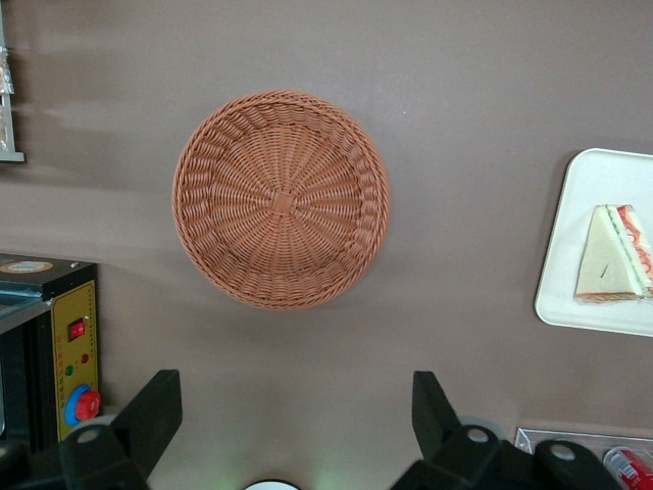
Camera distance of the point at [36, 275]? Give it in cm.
It's about 51.5 cm away.
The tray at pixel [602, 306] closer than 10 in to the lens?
no
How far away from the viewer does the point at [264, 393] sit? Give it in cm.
Roughly 64.7 cm.
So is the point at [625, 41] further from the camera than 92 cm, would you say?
no
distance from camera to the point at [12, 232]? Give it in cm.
That's 59.8 cm.
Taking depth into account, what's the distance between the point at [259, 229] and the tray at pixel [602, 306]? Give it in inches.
roughly 21.0 in
